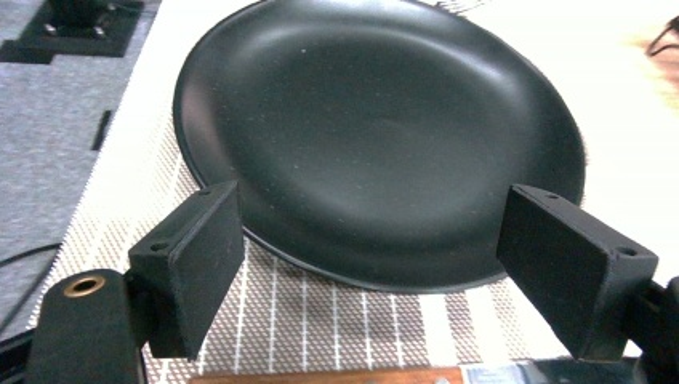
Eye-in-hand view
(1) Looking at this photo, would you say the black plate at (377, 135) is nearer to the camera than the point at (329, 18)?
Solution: Yes
